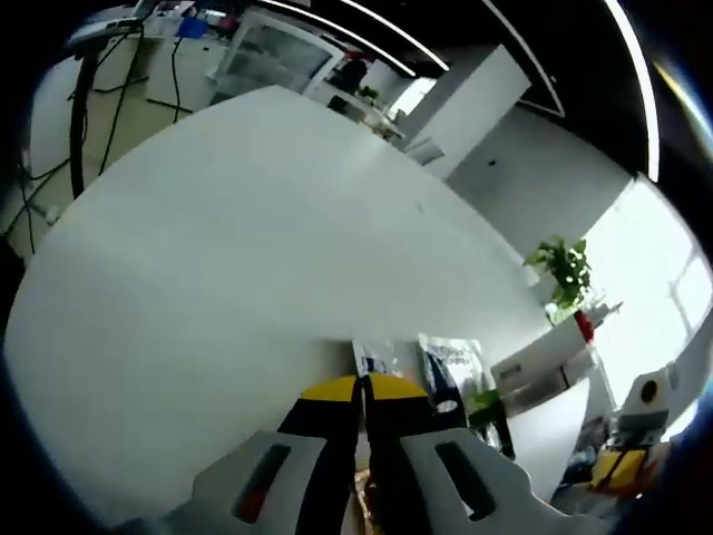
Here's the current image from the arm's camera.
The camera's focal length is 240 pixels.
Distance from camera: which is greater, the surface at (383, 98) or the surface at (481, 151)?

the surface at (383, 98)

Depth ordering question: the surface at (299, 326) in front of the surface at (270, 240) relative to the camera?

yes

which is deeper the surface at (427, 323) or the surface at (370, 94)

the surface at (370, 94)

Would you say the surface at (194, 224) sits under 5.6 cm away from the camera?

no

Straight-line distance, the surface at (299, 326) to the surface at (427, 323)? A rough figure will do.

13 cm

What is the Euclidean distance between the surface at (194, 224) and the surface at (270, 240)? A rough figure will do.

6 cm

